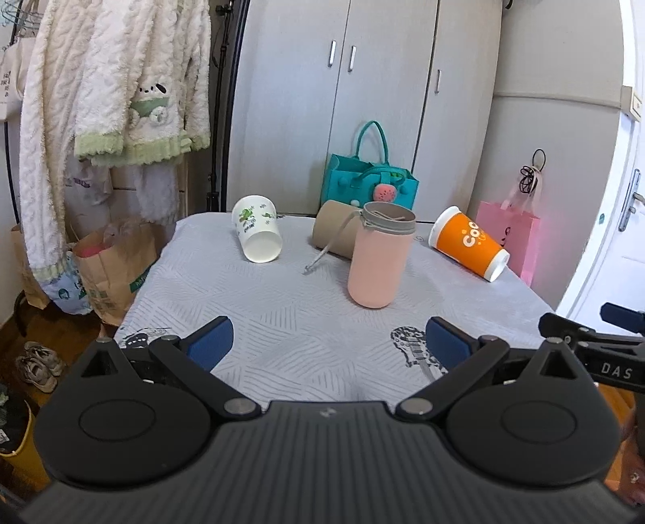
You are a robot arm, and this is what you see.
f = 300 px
(1) how far is it the tan cup at (331,230) to the orange cup at (468,242)
Solution: 23.1 cm
(2) Estimate how far from the lens the table at (282,315) is.
Solution: 30.6 cm
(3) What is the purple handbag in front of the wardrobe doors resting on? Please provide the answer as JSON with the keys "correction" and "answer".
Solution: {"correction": "The handbag is teal, not purple.", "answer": "It is resting on the table."}
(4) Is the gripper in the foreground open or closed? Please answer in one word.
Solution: Open
(5) Determine whether the orange cup at (468,242) or the spot at pixel (293,25) is closer to the camera.
Solution: The orange cup at (468,242)
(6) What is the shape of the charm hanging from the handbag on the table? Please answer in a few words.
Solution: Roughly round.
